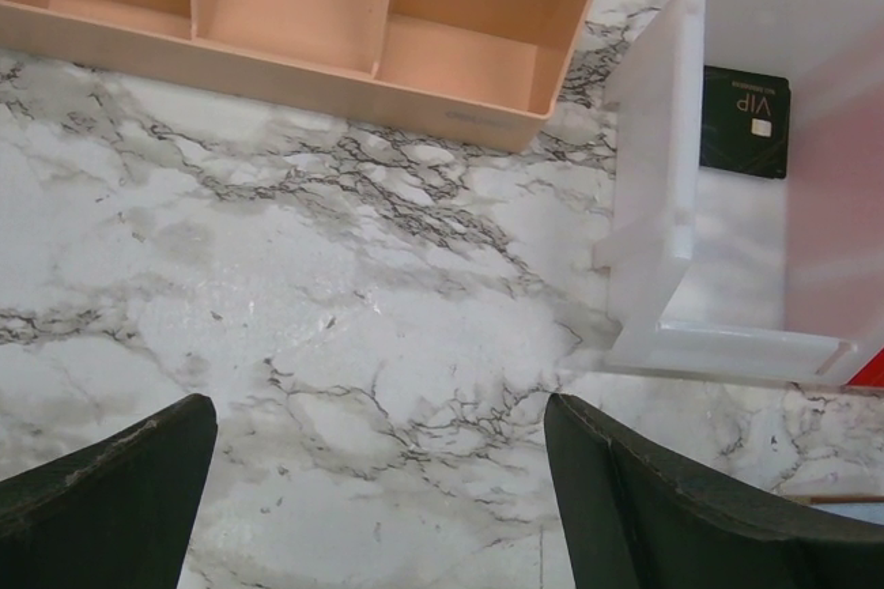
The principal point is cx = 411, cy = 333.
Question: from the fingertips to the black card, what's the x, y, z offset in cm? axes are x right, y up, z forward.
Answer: (18.8, 13.3, 16.8)

